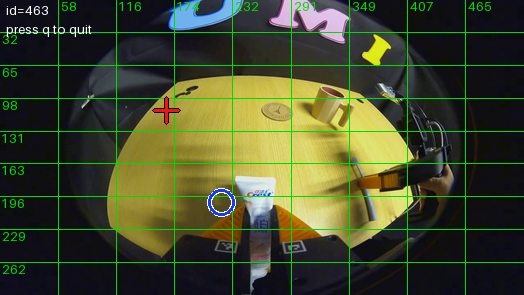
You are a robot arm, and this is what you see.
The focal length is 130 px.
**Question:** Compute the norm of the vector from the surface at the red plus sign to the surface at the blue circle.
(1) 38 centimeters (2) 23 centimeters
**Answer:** 1

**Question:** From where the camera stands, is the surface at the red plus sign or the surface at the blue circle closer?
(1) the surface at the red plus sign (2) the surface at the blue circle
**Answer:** 2

